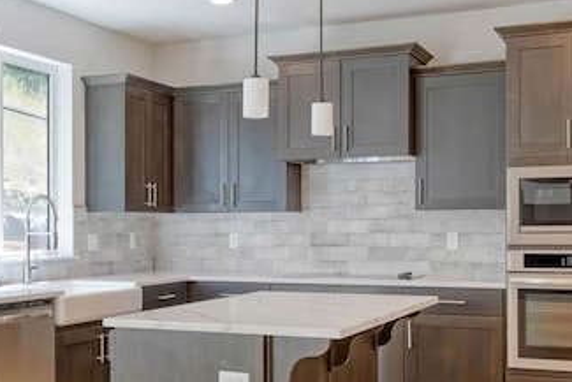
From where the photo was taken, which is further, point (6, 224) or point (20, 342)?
point (6, 224)

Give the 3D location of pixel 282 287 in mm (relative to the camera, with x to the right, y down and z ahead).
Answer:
(-24, 645, 5763)

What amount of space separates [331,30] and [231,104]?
2.91ft

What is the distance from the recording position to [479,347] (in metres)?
5.31

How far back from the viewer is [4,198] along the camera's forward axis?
5262 mm

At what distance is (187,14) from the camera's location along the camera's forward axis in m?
5.97

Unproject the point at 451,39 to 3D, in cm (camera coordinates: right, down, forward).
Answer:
(110, -101, 603)

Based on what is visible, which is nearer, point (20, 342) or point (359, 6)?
point (20, 342)

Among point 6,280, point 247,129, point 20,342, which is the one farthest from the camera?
point 247,129

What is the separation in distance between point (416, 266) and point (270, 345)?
317cm

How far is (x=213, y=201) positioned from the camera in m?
6.33

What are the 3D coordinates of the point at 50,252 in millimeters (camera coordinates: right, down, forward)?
(-1569, 407, 5661)

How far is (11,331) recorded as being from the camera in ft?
13.7

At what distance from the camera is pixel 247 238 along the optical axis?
653cm

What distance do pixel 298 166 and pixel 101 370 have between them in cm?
216

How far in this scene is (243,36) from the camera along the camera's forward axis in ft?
21.7

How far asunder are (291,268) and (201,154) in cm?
107

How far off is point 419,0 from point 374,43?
570mm

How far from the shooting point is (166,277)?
5874 mm

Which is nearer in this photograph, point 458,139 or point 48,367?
point 48,367

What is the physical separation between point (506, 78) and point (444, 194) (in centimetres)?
81

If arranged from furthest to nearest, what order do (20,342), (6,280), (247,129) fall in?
1. (247,129)
2. (6,280)
3. (20,342)

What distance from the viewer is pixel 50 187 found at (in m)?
5.79
